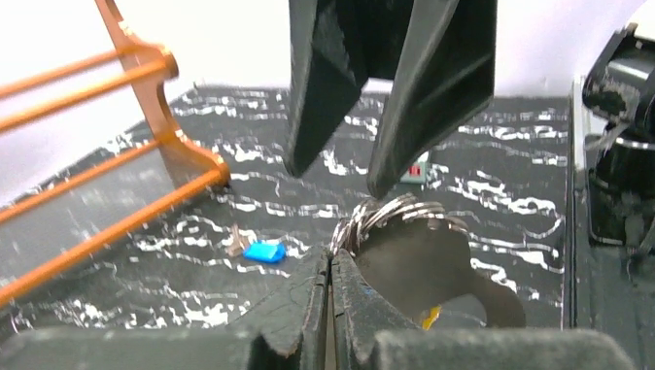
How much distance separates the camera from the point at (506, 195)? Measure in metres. 0.446 m
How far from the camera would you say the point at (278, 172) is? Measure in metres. 0.558 m
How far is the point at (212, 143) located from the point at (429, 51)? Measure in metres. 0.549 m
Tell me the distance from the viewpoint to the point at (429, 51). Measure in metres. 0.156 m
